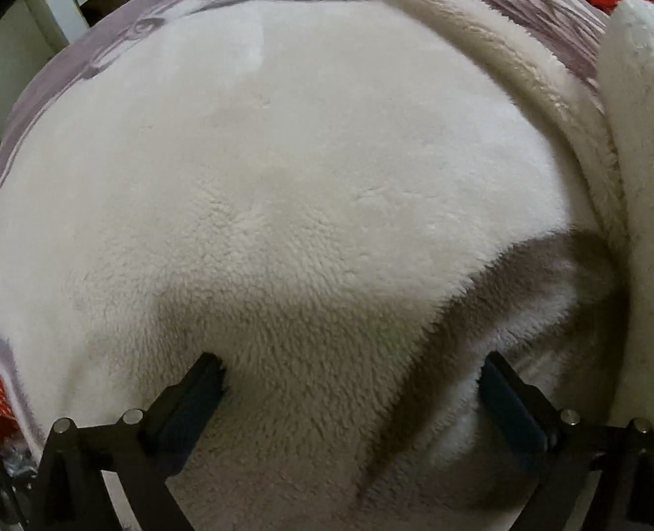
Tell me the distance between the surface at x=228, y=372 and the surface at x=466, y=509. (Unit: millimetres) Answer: 107 millimetres
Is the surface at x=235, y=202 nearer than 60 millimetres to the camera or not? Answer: no
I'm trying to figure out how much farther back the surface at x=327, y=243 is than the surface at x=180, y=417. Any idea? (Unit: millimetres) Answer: 32 millimetres
